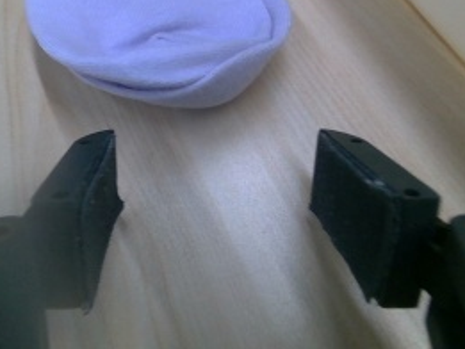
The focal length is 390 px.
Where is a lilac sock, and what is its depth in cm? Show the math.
Location: (157, 15)
Edges: (29, 14), (289, 14)
Size in pixels = 289 - 29 = 260 px
Physical size ≈ 9.2 cm
Distance from the camera = focal length * physical size / size in pixels = 390 * 9.2 / 260 = 13.8 cm
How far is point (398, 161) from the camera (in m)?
0.113
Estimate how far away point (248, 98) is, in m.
0.128
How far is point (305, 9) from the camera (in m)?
0.145
